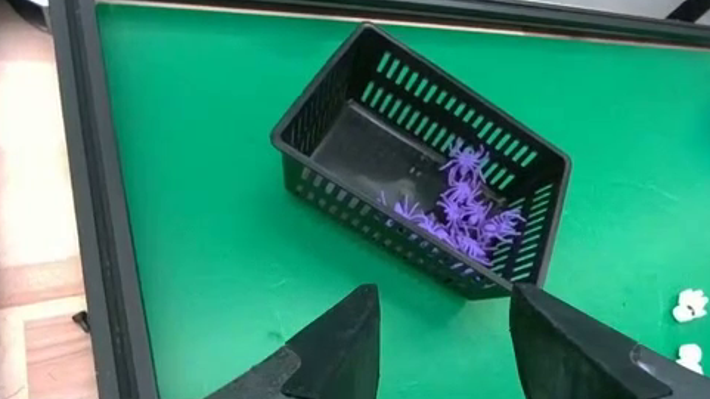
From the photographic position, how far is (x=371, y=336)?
88 mm

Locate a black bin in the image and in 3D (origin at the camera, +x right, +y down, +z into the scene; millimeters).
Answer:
(419, 163), at (43, -23, 312)

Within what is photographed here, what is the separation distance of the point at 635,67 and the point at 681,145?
0.330 feet

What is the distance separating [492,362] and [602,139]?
249mm

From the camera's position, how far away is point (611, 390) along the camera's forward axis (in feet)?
0.196

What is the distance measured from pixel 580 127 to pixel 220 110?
0.298 m

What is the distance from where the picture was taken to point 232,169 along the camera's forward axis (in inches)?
10.42

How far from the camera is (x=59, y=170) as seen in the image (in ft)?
0.751

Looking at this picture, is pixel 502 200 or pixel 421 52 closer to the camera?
pixel 502 200

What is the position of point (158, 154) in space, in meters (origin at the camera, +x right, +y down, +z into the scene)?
(-0.099, -0.022, 0.254)

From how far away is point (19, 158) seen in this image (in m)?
0.225

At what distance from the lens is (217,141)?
10.62 inches

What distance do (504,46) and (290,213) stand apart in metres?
0.267

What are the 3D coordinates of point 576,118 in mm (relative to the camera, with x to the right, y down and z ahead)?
(195, -71, 406)

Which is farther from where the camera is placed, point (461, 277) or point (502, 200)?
point (502, 200)

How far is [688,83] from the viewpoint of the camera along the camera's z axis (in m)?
0.521

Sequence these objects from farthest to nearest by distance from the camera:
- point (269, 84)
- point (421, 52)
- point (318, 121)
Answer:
point (421, 52) → point (269, 84) → point (318, 121)

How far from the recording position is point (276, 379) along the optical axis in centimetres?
6.4
